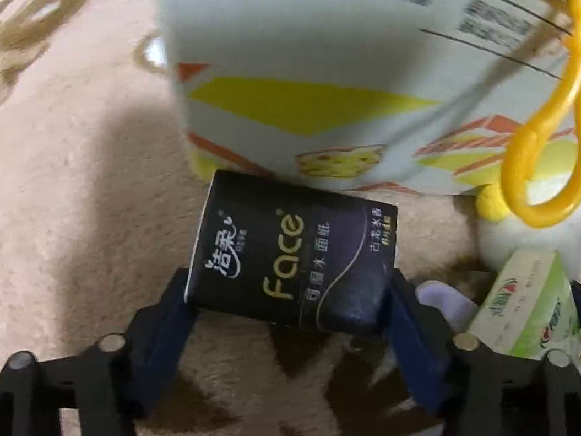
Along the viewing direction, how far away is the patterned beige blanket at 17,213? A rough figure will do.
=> roughly 4 inches
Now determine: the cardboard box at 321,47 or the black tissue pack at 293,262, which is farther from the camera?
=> the black tissue pack
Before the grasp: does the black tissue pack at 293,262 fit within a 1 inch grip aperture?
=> no
